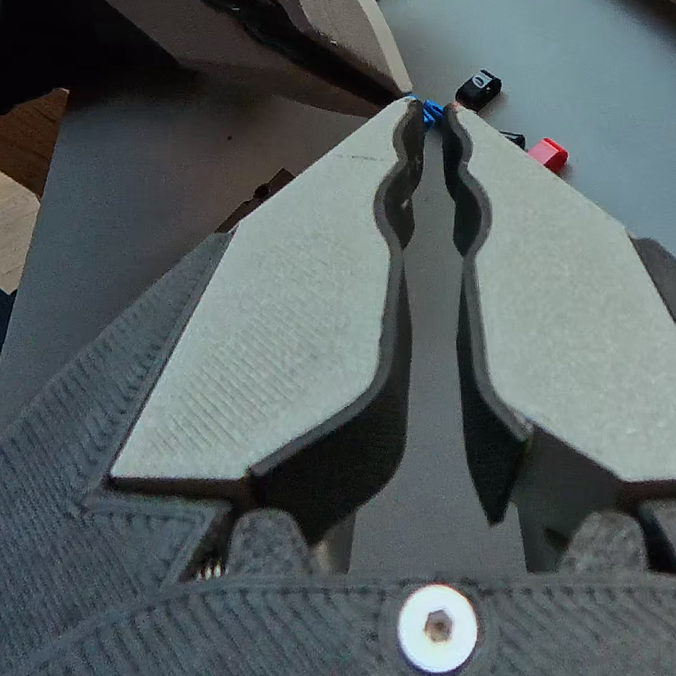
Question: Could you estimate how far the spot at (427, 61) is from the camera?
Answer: Approx. 23.7cm

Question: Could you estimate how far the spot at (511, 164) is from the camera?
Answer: Approx. 10.5cm

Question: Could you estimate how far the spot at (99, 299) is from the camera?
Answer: Approx. 27.5cm

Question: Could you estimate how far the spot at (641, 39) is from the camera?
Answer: Approx. 19.0cm

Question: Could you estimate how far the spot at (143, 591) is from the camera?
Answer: Approx. 6.5cm

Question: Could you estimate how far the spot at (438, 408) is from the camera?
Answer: Approx. 18.3cm

